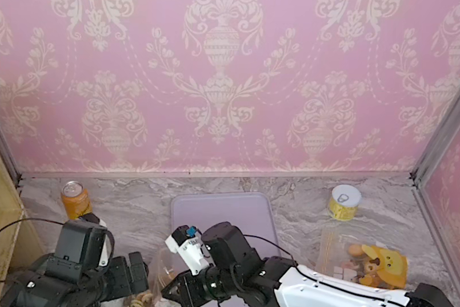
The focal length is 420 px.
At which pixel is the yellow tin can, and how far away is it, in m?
(344, 201), 1.094 m
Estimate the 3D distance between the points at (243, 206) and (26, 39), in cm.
66.2
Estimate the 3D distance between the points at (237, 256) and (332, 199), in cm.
53.6
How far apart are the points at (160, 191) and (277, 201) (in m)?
0.325
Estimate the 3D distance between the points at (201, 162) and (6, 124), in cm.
54.2
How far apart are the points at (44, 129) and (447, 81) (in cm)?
103.1
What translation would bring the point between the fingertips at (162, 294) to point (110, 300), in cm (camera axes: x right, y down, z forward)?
-7.2, -1.7, -14.5
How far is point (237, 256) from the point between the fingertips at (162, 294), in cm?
22.1
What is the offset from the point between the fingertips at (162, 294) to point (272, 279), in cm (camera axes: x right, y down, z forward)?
18.1, -5.9, -19.5
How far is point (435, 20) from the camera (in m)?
0.908
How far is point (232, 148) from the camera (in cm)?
118.3
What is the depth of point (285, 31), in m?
0.937
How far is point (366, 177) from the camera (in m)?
1.222
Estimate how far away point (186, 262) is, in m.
0.770
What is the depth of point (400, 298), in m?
0.513
